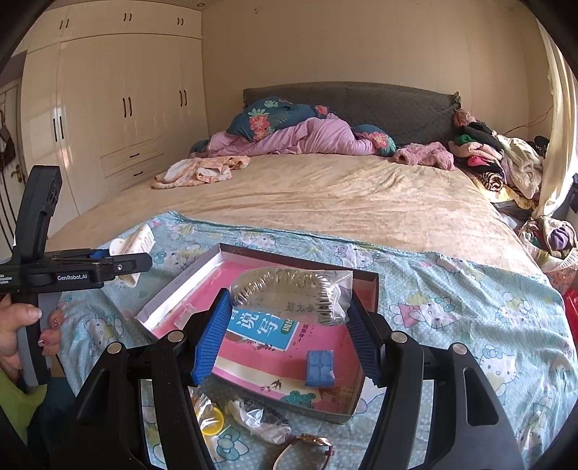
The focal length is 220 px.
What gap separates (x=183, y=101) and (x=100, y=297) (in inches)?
105.96

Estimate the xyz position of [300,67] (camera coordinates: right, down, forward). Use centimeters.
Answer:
(13.5, -177.8, 181.4)

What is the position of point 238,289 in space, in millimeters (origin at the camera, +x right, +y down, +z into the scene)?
(-26, 28, 116)

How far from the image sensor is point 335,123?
134.2 centimetres

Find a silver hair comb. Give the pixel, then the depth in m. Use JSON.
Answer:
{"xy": [289, 293], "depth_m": 0.105}

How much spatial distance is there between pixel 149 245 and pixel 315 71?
2.354 metres

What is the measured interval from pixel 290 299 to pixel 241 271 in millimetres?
308

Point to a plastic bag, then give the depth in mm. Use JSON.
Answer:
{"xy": [260, 416], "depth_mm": 166}

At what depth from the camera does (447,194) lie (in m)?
0.744

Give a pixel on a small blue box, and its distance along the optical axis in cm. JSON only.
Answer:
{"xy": [319, 368], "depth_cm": 20.7}

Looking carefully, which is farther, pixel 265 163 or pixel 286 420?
pixel 265 163

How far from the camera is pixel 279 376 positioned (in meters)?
0.223

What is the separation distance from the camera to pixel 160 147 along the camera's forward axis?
2071 millimetres

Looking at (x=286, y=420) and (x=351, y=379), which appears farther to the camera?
(x=351, y=379)

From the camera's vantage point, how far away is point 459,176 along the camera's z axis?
93.5 centimetres

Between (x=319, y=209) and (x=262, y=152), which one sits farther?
(x=262, y=152)

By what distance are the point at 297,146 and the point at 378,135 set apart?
22.00 inches

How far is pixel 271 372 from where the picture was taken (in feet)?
0.745

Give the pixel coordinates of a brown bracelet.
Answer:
[315,440]

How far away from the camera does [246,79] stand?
2090 millimetres

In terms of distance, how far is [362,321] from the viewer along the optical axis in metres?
0.081
